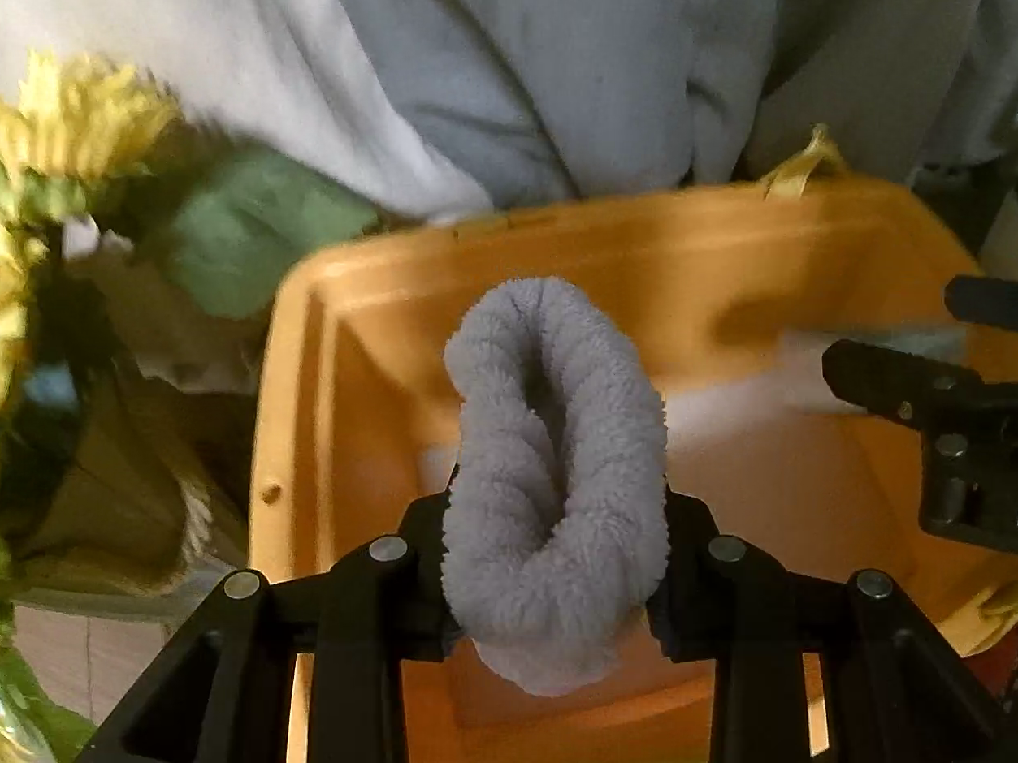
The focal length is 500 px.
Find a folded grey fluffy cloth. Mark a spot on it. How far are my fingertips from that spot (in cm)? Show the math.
Where the fingertips would meet: pixel (557, 459), depth ≈ 13.1 cm
Folded grey fluffy cloth: pixel (556, 468), depth ≈ 9.3 cm
Forward = object depth - fingertip depth = 9.3 - 13.1 = -3.8 cm
Right of the fingertips ≈ 0.0 cm
Down from the fingertips ≈ -0.8 cm
Straight-line distance = √(forward² + right² + down²) = √((-3.8)² + 0.0² + (-0.8)²) = 3.9 cm
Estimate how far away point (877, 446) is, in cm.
24.6
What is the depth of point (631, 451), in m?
0.086
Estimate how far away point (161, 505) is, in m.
0.145
